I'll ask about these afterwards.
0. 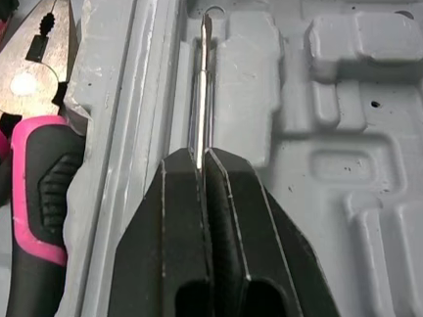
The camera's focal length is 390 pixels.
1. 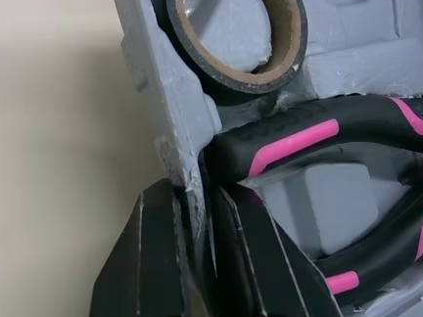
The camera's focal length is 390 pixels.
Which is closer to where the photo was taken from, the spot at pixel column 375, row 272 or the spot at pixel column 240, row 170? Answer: The spot at pixel column 240, row 170.
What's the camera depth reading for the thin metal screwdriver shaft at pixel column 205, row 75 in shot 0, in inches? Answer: Approximately 4.9in.
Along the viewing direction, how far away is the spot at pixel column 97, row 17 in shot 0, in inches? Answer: Approximately 4.9in.
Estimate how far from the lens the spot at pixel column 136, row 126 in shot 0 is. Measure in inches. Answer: Approximately 4.2in.
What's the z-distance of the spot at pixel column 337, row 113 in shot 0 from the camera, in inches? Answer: Approximately 4.7in.
